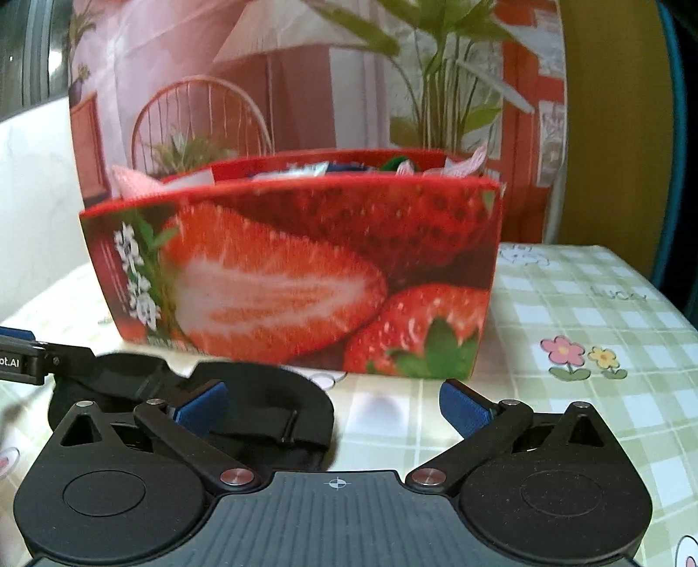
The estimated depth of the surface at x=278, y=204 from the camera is 16.8 cm.
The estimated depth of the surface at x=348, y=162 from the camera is 35.7 cm.
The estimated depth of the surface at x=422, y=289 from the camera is 17.6 cm.
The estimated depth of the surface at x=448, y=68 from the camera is 40.0 cm.
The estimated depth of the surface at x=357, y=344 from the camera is 20.5 cm.
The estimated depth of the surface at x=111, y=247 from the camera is 21.2 cm.
